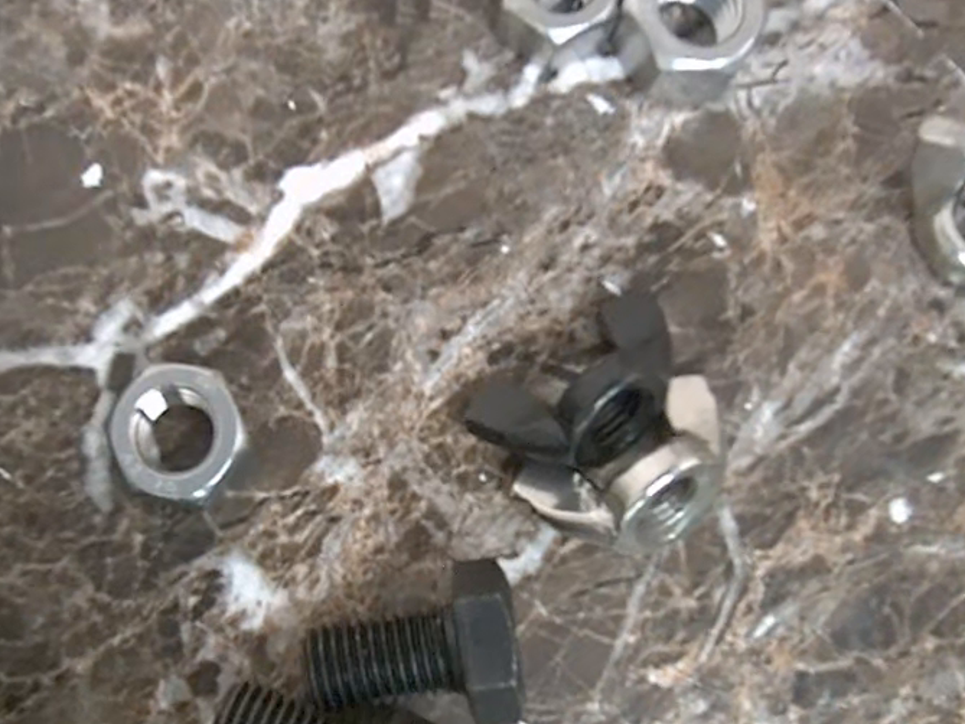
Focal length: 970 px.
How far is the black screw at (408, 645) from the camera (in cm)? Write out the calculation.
Actual span ≈ 3.3 cm
Opposite edges: (305, 650), (517, 641)
Span in the image = √((517 − 305)² + (650 − 641)²) = 212 px
Distance from the camera = focal length × actual span ÷ span in the image = 970 × 3.3 ÷ 212 = 15.1 cm
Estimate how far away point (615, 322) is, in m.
0.169
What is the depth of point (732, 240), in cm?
18.0
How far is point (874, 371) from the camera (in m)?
0.177
